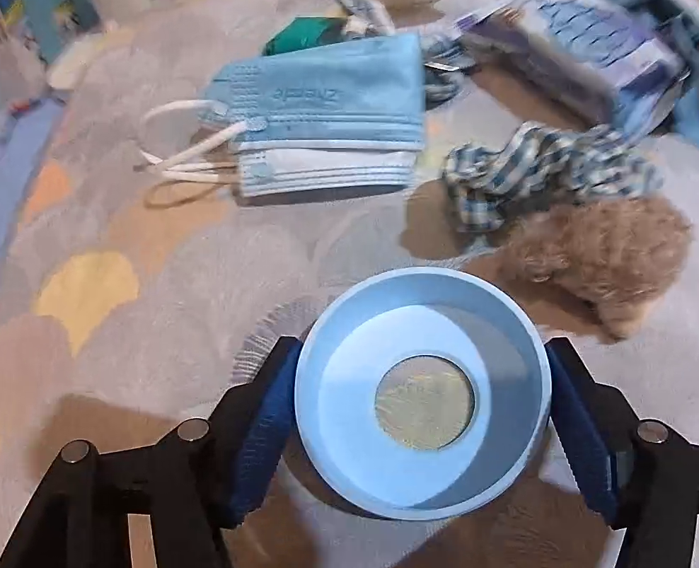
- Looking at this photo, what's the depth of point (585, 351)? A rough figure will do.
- roughly 117 millimetres
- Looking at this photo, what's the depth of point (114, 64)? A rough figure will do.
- roughly 227 millimetres
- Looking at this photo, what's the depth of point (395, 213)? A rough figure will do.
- roughly 154 millimetres
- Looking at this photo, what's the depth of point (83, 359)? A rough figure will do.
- roughly 136 millimetres
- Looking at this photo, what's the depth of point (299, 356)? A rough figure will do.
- roughly 110 millimetres
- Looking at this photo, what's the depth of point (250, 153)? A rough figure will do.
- roughly 155 millimetres
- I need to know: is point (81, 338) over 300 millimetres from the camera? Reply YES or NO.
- NO
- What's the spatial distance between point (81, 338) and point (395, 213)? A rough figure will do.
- roughly 129 millimetres
